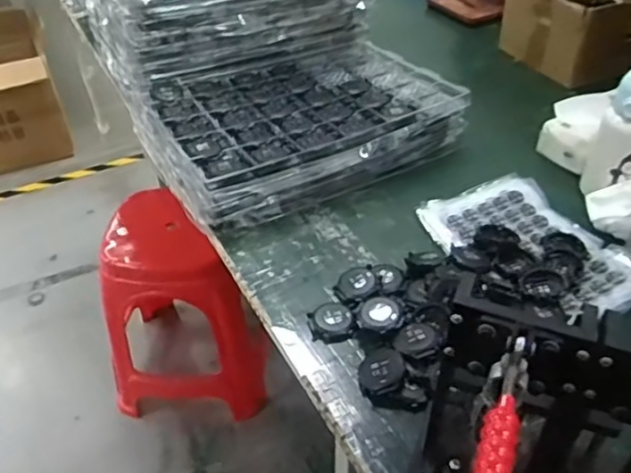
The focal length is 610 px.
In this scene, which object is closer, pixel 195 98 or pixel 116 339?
pixel 195 98

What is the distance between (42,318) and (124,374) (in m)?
0.446

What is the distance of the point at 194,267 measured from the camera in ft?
4.252

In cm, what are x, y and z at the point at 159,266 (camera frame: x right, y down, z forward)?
(-32.8, 6.3, 129.3)

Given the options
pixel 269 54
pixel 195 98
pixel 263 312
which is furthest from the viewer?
pixel 269 54

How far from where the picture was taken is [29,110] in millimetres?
2082

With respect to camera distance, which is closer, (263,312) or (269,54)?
(263,312)

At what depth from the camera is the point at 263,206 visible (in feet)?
2.670

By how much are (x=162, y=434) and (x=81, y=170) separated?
1.152 meters

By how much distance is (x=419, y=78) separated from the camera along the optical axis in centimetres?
97.9

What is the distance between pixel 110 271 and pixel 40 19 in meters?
1.276

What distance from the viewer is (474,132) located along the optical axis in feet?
3.100

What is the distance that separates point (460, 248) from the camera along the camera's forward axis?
2.476 feet

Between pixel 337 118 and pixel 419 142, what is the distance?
0.424 ft

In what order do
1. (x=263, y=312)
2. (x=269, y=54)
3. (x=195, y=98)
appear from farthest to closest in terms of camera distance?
1. (x=269, y=54)
2. (x=195, y=98)
3. (x=263, y=312)

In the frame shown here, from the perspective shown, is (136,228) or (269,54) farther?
(136,228)

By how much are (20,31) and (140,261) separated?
4.228 ft

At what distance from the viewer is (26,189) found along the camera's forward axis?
2.178m

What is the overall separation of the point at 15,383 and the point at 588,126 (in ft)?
4.595

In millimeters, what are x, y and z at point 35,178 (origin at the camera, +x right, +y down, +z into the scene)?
(-993, -204, 2189)

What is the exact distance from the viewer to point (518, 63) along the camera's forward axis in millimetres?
1211

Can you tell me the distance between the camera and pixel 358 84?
3.241 ft

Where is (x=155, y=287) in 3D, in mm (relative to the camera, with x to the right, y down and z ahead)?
(-333, 107, 1284)
